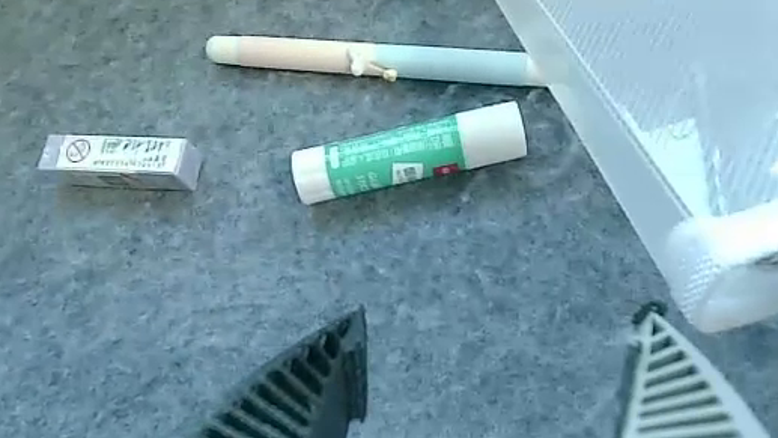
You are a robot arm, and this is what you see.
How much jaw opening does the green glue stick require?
1.8 cm
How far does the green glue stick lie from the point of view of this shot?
22.4 cm
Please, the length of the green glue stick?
7.7 cm
